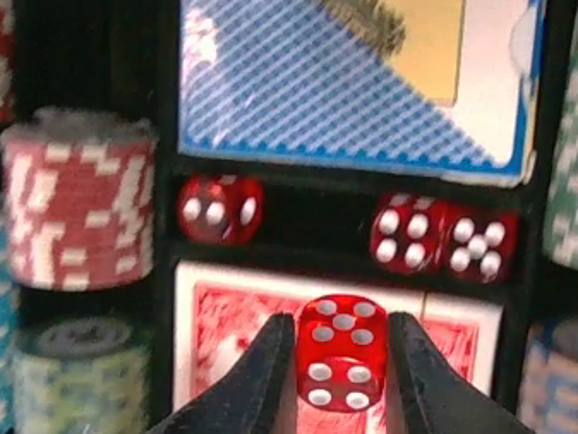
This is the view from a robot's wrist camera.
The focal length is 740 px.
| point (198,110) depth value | 19.8 cm |
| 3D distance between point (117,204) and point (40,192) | 1.9 cm |
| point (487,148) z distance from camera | 17.8 cm |
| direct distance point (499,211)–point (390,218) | 2.8 cm |
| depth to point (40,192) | 19.3 cm |
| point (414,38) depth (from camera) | 17.8 cm |
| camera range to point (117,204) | 19.8 cm |
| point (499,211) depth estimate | 18.3 cm |
